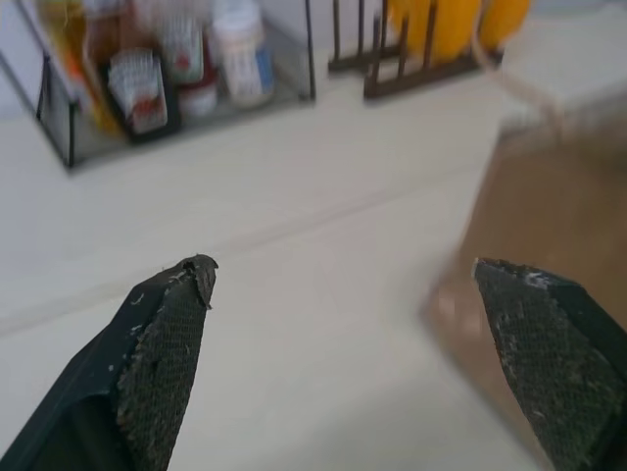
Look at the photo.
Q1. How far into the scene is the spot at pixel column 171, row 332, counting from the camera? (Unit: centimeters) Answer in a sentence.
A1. Along the camera's viewing axis, the spot at pixel column 171, row 332 is 7 centimeters out.

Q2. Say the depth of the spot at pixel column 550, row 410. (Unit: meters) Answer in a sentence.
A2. The depth of the spot at pixel column 550, row 410 is 0.07 meters.

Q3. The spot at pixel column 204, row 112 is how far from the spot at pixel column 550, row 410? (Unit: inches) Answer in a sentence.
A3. The spot at pixel column 550, row 410 and the spot at pixel column 204, row 112 sit about 18 inches from each other.

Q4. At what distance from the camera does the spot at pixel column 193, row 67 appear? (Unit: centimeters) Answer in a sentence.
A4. The distance between the lens and the spot at pixel column 193, row 67 is 42 centimeters.

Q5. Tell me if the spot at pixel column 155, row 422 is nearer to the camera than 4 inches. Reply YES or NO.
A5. YES

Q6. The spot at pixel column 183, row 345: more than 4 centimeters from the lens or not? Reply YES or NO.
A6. YES

